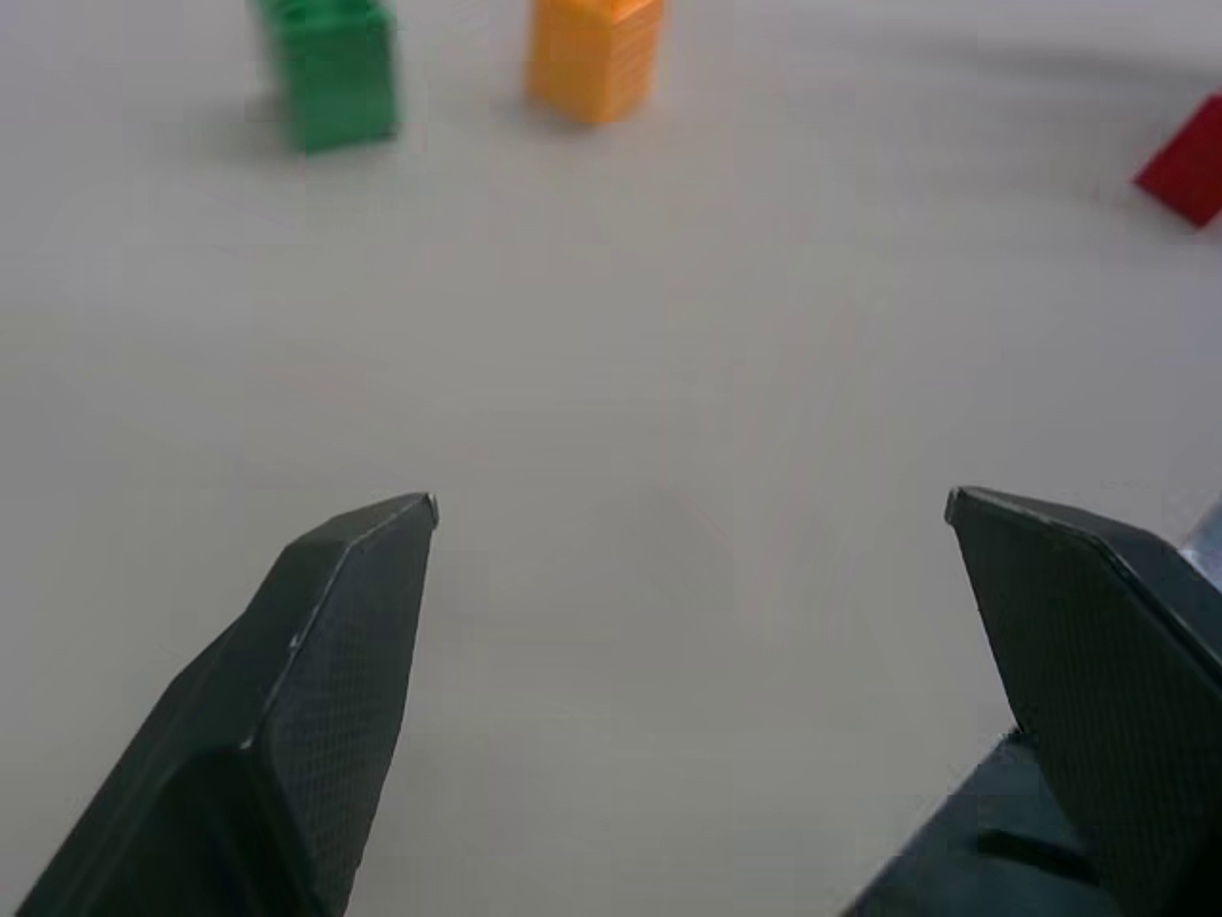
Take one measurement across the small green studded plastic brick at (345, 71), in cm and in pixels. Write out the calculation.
True span ≈ 3.0 cm
Opposite edges: (277, 76), (394, 69)
Span in the image = √((394 − 277)² + (76 − 69)²) = 117 px
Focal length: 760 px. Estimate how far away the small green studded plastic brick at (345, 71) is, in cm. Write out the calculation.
Distance from the camera = focal length × true span ÷ span in the image = 760 × 3.0 ÷ 117 = 19.5 cm
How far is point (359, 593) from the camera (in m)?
0.075
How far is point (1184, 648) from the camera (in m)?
0.061
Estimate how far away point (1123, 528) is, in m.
0.075
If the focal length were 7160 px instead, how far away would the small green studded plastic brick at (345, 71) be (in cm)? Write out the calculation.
Distance from the camera = focal length × true span ÷ span in the image = 7160 × 3.0 ÷ 117 = 183.6 cm
